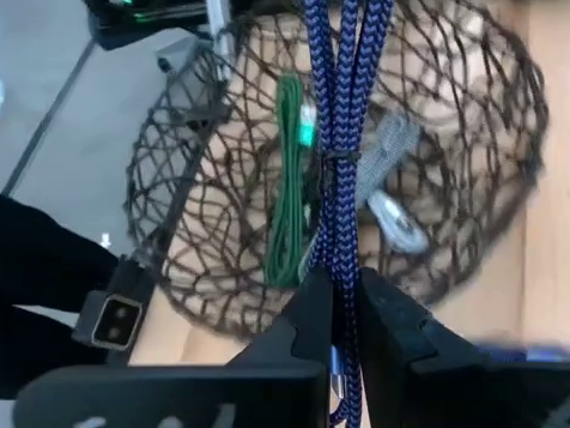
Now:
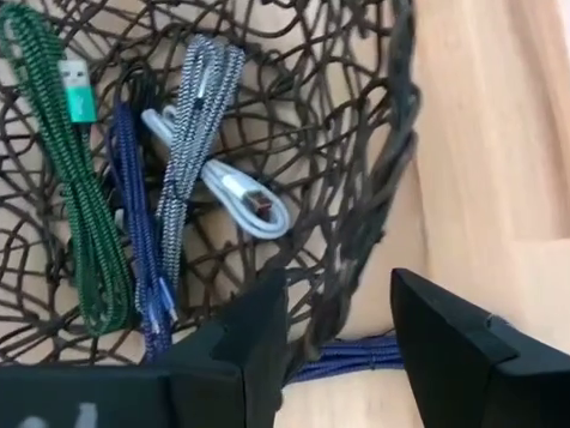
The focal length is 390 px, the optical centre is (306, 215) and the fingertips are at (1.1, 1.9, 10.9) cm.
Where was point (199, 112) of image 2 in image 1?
[383, 158]
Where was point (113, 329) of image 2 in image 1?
[280, 283]
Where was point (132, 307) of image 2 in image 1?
[296, 274]
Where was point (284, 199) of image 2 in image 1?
[421, 230]
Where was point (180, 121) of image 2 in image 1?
[368, 161]
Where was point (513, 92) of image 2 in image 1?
out of view
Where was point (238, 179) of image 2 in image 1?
[395, 206]
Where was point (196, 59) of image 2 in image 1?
[389, 126]
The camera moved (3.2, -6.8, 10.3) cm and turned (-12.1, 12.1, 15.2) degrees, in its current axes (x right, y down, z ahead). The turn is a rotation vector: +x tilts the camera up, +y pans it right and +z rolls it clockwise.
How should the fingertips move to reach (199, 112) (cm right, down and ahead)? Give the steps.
In image 1: (383, 158)
Lens distortion: small
With the camera's turn undone = (383, 158) rotated by (12.1, -12.1, -15.2) degrees = (273, 64)
Disparity in x = 273 - 199 = 74 px
Pixels from centre = 273 - 306 = -33 px
Depth = (focal length * move right - pixels from centre * move ahead) / disparity = (390 * 3.2 - (-33) * 10.3) / 74 = (1248 - (-339.9)) / 74 = 1587.9 / 74 = 21.5 cm
Right of the camera = (x - centre x) * depth / focal length = (199 - 306) * 21.5 / 390 = -5.9 cm
Down from the camera = (y - centre y) * depth / focal length = (112 - 215) * 21.5 / 390 = -5.7 cm
From the fingertips = (right, down, depth) - fingertips = (-5.9, -5.7, 21.5) - (1.1, 1.9, 10.9) = (-7.0, -7.6, 10.6) cm
If I closed now, would that point be between the fingertips? no
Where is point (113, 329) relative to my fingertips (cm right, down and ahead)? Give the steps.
In image 1: (280, 283)
Lens distortion: small
With the camera's turn undone = (280, 283) rotated by (12.1, -12.1, -15.2) degrees = (205, 217)
Disparity in y = 217 - 329 = -112 px
Pixels from centre = 217 - 215 = 2 px
Depth = (focal length * move down - pixels from centre * move ahead) / disparity = (390 * (-6.8) - 2 * 10.3) / (-112) = (-2652 - 20.6) / (-112) = -2672.6 / (-112) = 23.9 cm
Right of the camera = (x - centre x) * depth / focal length = (113 - 306) * 23.9 / 390 = -11.8 cm
Down from the camera = (y - centre y) * depth / focal length = (329 - 215) * 23.9 / 390 = 7.0 cm
From the fingertips = (right, down, depth) - fingertips = (-11.8, 7.0, 23.9) - (1.1, 1.9, 10.9) = (-12.9, 5.1, 13.0) cm
If I closed now, would that point be between the fingertips? no
